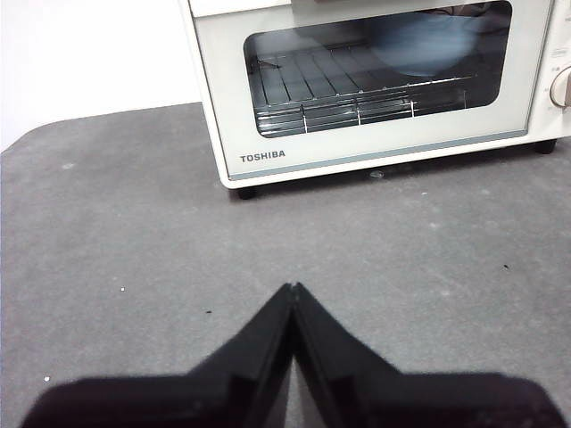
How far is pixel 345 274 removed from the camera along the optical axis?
307 millimetres

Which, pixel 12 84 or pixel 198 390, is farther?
pixel 12 84

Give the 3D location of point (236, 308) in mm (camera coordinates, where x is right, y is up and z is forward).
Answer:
(-40, -67, 289)

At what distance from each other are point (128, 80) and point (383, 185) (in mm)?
513

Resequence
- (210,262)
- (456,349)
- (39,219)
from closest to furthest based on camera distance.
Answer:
(456,349) < (210,262) < (39,219)

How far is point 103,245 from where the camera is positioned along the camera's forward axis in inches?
14.77

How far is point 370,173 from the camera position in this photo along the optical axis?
0.43m

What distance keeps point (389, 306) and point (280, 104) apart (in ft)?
0.64

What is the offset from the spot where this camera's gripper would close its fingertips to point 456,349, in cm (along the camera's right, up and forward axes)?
(9.6, -5.1, 11.9)

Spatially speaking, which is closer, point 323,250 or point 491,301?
point 491,301

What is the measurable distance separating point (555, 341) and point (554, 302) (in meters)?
0.03

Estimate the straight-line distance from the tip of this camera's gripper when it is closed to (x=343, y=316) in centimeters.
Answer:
15.8

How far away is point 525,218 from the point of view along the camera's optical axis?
0.34m

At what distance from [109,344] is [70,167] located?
347 mm

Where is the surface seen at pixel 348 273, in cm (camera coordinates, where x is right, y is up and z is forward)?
(4.3, -4.5, 30.7)

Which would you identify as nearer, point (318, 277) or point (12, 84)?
point (318, 277)

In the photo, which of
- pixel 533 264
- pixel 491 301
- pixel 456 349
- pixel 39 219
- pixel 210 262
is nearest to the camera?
pixel 456 349

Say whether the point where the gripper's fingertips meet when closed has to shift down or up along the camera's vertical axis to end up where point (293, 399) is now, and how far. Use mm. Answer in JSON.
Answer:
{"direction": "down", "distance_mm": 73}

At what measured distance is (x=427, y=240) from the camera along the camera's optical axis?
330 millimetres

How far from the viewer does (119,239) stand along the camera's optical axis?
0.38 m

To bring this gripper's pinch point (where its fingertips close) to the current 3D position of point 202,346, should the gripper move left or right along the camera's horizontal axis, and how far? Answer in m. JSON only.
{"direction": "left", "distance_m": 0.059}

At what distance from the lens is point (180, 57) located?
0.69 meters

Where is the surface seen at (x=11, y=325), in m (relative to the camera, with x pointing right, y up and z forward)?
(-0.208, -0.082, 0.300)

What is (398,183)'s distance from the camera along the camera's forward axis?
0.41m

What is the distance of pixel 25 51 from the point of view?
656 mm

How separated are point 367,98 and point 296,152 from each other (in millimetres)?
80

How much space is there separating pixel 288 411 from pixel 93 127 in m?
0.60
